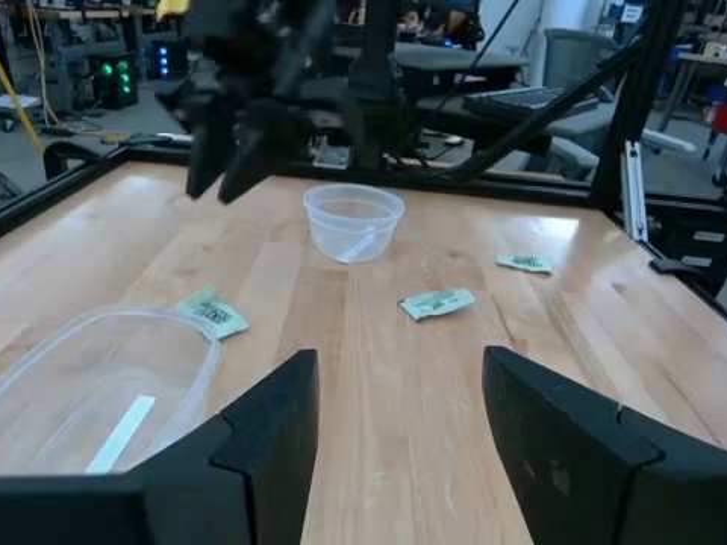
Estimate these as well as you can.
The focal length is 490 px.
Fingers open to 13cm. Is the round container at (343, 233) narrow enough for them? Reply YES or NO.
YES
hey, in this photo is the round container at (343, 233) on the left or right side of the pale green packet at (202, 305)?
Right
